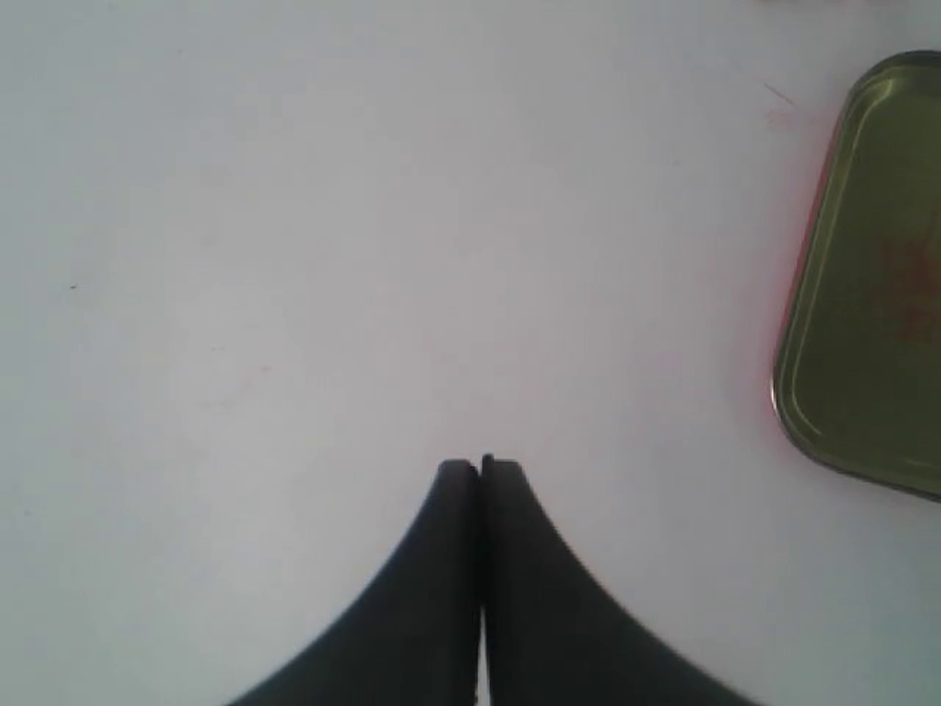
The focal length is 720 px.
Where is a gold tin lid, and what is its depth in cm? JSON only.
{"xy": [857, 368], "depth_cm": 23.4}
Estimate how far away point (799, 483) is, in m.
0.234
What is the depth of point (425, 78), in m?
0.249
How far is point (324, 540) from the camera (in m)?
0.234
